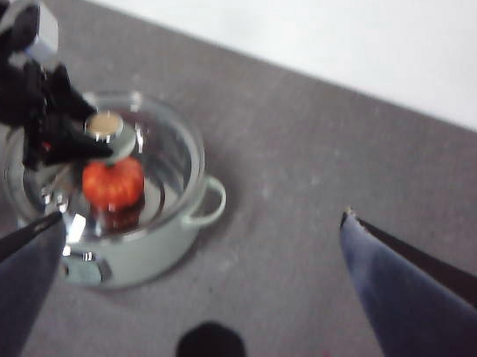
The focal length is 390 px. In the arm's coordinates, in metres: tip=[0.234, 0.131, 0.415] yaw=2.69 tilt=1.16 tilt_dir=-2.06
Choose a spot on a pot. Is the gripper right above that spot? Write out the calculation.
Pot: at (122, 248)
Going straight down, the gripper lands: below the picture
Error right in the picture ≈ -0.059 m
Error up in the picture ≈ 0.146 m
Picture right, in the arm's axes = (cos(yaw), sin(yaw)) = (cos(2.69), sin(2.69)) = (-0.900, 0.436)
Picture up, in the arm's axes = (-sin(yaw), cos(yaw)) = (-0.436, -0.900)
Move = error right × picture right + error up × picture up = -0.059 × (-0.900, 0.436) + 0.146 × (-0.436, -0.900) = (-0.011, -0.157) m
New position = tip + move = (0.234, 0.131) + (-0.011, -0.157) = (0.223, -0.026) m
Length of the move = √((-0.011)² + (-0.157)²) = 0.157 m
Lined up (within 0.02 m)? 0.157 ≥ 0.02, so no
